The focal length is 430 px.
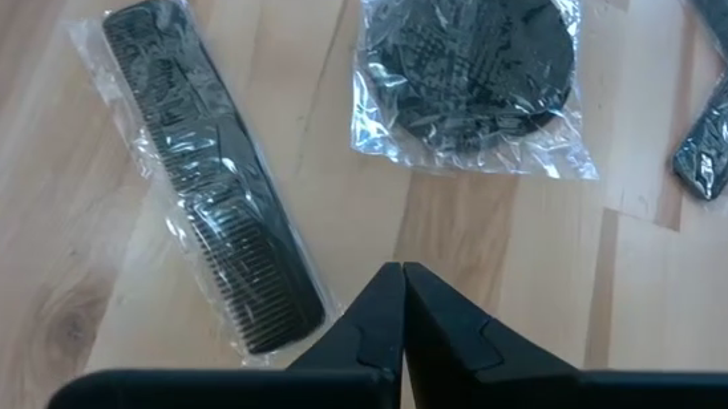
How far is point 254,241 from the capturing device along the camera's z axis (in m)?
0.146

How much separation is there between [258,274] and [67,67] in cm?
9.2

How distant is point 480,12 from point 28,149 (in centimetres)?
16.8

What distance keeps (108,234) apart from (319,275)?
0.069 m

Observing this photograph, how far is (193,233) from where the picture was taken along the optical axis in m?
0.142

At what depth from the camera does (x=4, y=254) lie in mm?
128

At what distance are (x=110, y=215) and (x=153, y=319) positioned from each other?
3.6 cm

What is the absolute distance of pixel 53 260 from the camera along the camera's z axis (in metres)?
0.131

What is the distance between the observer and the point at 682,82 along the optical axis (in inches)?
8.26

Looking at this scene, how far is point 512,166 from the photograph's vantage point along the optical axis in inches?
6.89

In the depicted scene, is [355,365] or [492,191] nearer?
[355,365]

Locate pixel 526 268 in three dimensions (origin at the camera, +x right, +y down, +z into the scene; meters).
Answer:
(0.066, 0.026, 0.172)

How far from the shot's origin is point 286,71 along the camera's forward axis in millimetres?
159

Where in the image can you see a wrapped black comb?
(206, 175)

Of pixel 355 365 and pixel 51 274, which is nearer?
pixel 355 365

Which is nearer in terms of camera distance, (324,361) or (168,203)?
(324,361)

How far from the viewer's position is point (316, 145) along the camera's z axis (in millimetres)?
158

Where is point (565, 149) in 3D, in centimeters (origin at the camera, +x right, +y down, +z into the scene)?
(8.7, -2.4, 18.4)
